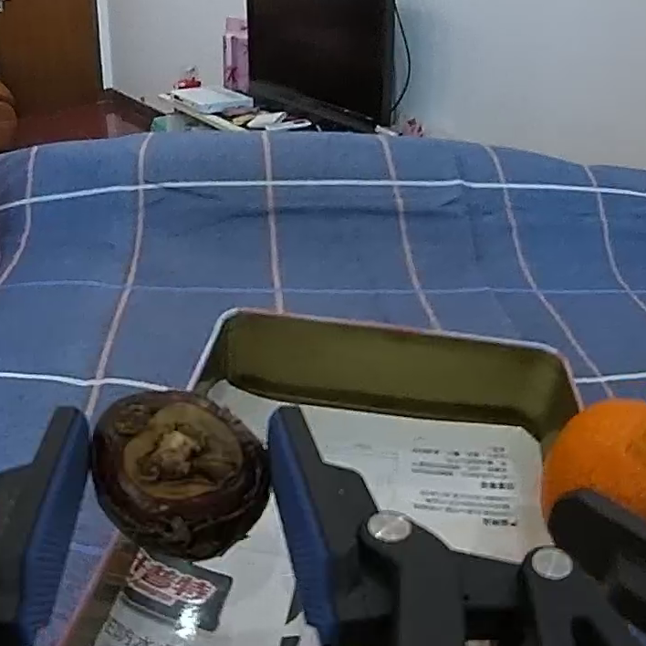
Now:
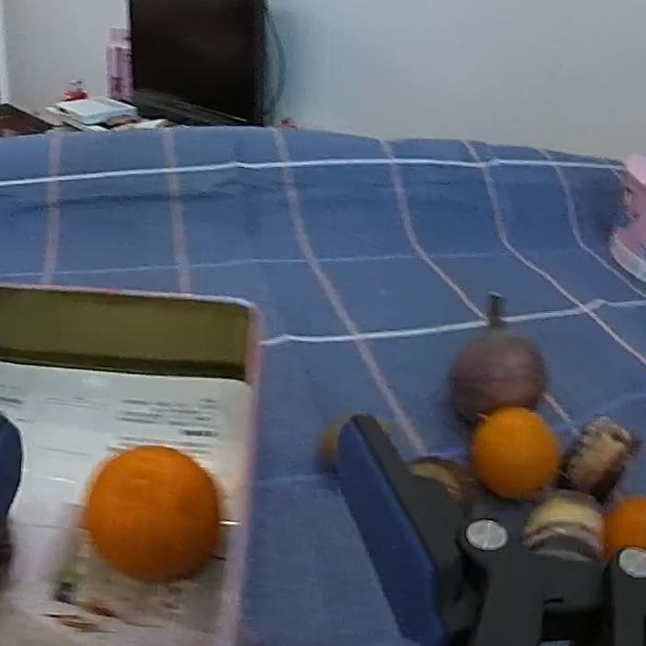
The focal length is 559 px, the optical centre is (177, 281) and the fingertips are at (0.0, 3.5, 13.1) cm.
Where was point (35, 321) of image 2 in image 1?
[307, 354]
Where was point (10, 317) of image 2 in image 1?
[280, 349]
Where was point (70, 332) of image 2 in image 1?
[348, 368]
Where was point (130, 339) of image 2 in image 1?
[417, 380]
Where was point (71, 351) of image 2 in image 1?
[343, 389]
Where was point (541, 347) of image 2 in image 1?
out of view
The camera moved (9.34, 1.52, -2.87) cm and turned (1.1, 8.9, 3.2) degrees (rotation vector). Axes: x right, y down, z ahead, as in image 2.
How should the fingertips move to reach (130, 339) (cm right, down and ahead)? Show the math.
Same point in image 1: (417, 380)
Lens distortion: too large to triangulate
Estimated depth ≈ 26.2 cm
Right of the camera = (x − centre x) × depth ÷ focal length = (130 − 177) × 26.2 ÷ 559 = -2.2 cm
Down from the camera = (y − centre y) × depth ÷ focal length = (339 − 281) × 26.2 ÷ 559 = 2.7 cm
From the fingertips = (right, down, depth) − fingertips = (-2.2, 2.7, 26.2) − (0.0, 3.5, 13.1) = (-2.2, -0.8, 13.1) cm
Would the fingertips close on that exact spot? no
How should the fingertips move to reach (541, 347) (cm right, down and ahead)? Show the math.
Same point in image 1: out of view, so can't triangulate
Estimated depth ≈ 27.6 cm
Right of the camera ≈ 21.4 cm
Down from the camera ≈ 3.9 cm
From the fingertips = (right, down, depth) − fingertips = (21.4, 3.9, 27.6) − (0.0, 3.5, 13.1) = (21.4, 0.4, 14.5) cm
Would the fingertips close on that exact spot? no
